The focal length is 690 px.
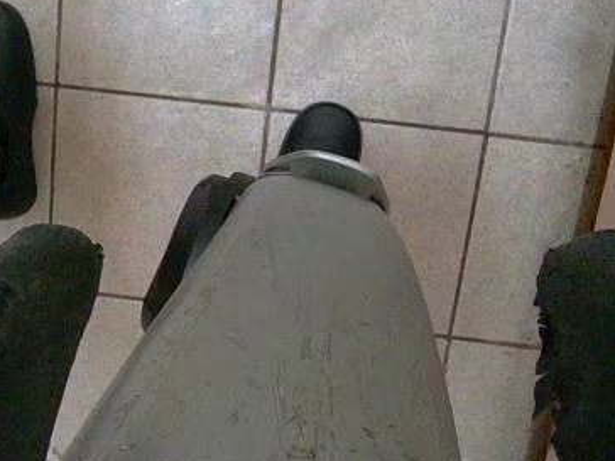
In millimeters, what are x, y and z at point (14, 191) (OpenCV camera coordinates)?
(-261, -34, 586)

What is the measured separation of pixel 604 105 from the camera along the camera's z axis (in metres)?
0.59

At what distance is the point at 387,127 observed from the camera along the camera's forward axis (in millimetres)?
612

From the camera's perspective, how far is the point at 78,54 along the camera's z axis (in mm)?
586

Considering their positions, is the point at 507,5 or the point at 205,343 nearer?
the point at 205,343

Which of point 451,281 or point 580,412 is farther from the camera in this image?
point 451,281

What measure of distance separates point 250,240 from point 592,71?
503 millimetres

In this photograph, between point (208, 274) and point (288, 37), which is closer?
point (208, 274)

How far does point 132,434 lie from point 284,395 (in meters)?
0.03

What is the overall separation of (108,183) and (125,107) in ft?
0.24

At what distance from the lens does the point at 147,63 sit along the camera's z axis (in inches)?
23.10

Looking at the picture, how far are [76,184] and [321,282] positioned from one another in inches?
20.32

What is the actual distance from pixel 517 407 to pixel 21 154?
517 mm

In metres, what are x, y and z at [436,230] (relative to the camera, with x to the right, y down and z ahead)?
(0.117, -0.001, 0.631)

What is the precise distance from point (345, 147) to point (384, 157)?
0.05m

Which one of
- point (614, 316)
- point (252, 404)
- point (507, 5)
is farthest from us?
point (507, 5)

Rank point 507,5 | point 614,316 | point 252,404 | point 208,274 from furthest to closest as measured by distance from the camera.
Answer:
point 507,5 > point 208,274 > point 252,404 > point 614,316

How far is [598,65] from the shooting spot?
23.09 inches

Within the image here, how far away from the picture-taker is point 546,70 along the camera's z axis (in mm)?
592

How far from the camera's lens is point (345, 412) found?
0.401ft

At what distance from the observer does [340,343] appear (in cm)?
14.0

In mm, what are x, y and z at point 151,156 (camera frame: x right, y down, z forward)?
(-144, -68, 611)

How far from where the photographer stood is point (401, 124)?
1.993ft
